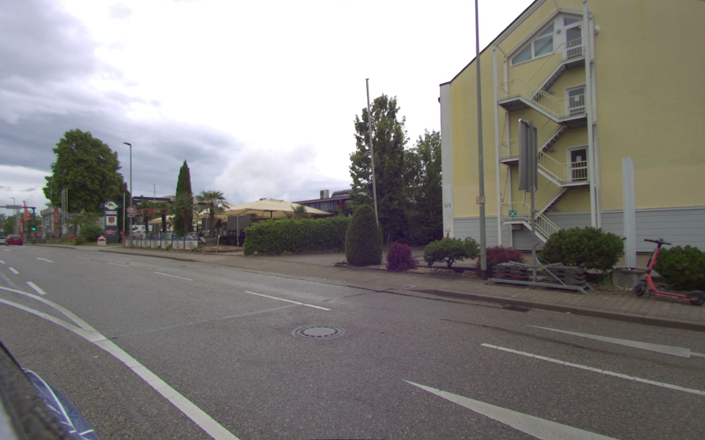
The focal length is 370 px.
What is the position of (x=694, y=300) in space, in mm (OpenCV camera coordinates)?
(6511, 1481, 6858)

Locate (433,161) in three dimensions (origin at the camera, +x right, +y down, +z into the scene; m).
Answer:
(7.51, -4.87, 31.73)

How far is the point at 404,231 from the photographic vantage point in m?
29.7

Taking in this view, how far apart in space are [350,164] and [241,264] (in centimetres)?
1449

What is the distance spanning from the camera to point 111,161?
63.7 metres

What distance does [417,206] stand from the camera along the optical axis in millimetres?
37621

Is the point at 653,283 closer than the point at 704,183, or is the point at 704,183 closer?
the point at 653,283

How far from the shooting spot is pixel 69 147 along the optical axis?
60632 mm

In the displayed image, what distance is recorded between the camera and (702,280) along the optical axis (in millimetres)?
7256

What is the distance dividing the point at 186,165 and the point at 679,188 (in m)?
30.8

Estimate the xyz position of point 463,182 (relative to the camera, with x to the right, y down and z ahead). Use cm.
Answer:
(748, -227, 2342)

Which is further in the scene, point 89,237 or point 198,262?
point 89,237

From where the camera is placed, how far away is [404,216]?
28751 mm

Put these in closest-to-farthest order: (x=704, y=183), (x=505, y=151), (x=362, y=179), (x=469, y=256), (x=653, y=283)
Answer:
(x=653, y=283) → (x=469, y=256) → (x=704, y=183) → (x=505, y=151) → (x=362, y=179)

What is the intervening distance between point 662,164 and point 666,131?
147 centimetres

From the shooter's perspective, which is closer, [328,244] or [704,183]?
[704,183]

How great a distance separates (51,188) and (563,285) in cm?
7468

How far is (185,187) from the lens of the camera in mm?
28759

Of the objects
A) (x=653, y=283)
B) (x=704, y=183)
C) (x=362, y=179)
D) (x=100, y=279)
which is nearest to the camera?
(x=653, y=283)

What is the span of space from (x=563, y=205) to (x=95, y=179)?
67109mm

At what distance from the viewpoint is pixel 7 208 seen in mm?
53975

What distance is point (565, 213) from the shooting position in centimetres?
1961

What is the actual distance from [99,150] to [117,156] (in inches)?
135
